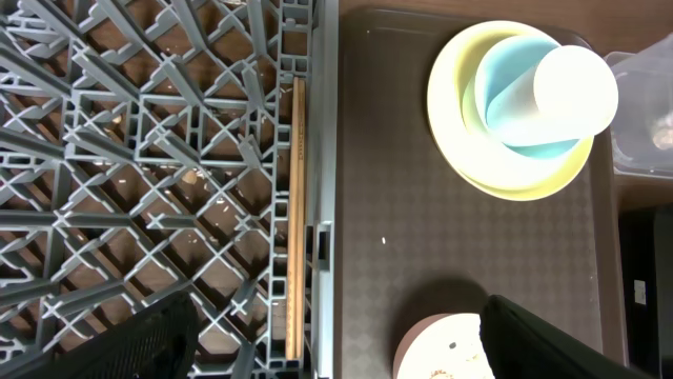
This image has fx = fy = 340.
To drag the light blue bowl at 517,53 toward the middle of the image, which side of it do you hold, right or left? Left
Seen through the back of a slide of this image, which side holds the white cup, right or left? Left
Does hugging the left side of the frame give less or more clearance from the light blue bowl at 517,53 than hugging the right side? More
